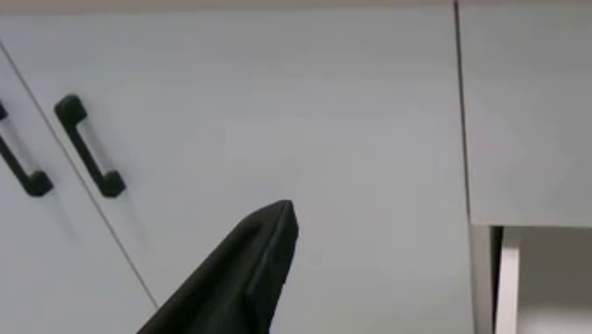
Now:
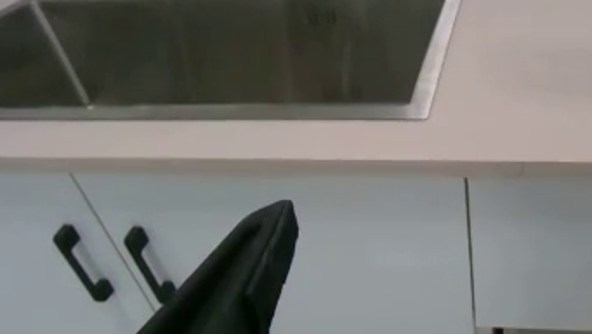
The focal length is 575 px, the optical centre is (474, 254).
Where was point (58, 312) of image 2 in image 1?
out of view
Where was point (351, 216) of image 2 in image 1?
[321, 68]
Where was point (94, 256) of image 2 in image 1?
[26, 140]
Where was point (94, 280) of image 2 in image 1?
[28, 172]
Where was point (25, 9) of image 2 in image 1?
out of view
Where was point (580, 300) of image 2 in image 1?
out of view
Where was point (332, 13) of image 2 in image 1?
out of view
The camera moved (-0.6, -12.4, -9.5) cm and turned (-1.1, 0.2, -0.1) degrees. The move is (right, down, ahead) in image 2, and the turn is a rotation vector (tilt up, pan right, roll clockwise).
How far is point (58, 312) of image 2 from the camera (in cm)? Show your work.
Same point in image 1: out of view, so can't triangulate
Estimated depth ~ 70.8 cm
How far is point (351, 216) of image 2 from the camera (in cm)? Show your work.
Same point in image 1: (321, 68)
Lens distortion: small
Without the rotation = (321, 68) rotated by (1.1, -0.2, 0.1) degrees = (318, 55)
Disparity in y = 55 - 216 = -161 px
Pixels from centre = 55 - 254 = -199 px
Depth = (focal length * move down - pixels from centre * move ahead) / disparity = (575 * (-12.4) - (-199) * (-9.5)) / (-161) = (-7130 - 1890.5) / (-161) = -9020.5 / (-161) = 56.0 cm
